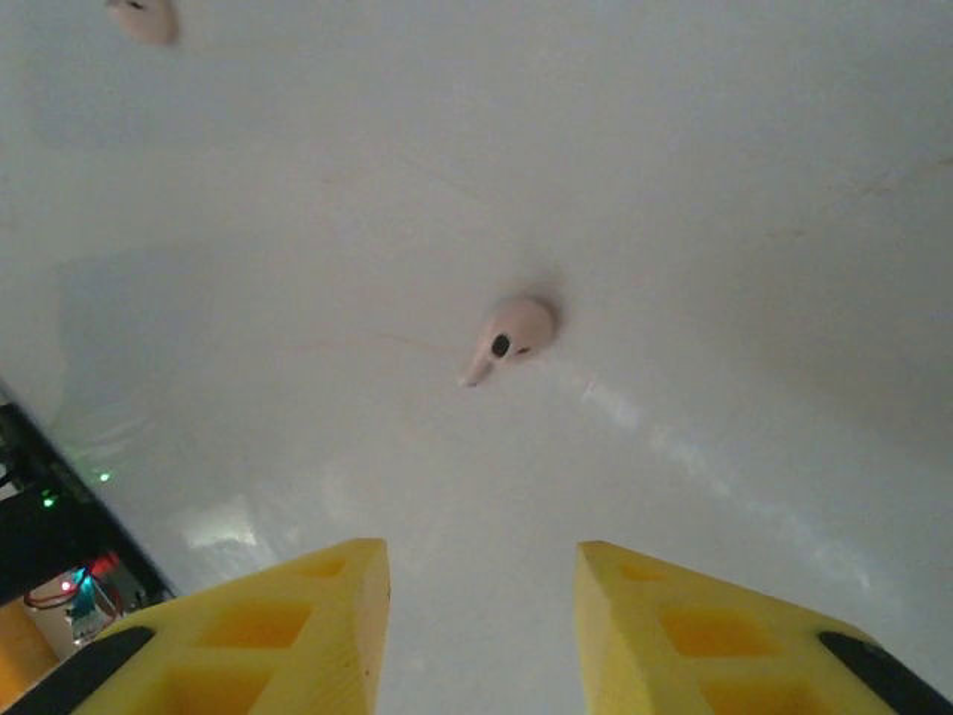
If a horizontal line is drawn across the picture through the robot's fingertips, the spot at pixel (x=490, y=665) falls below it.
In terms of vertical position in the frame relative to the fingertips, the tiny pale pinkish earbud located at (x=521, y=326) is further up.
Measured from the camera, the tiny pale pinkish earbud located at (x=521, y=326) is 4.9 inches away.
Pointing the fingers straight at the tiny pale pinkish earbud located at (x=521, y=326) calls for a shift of 0.3 inches right and 0.9 inches up.
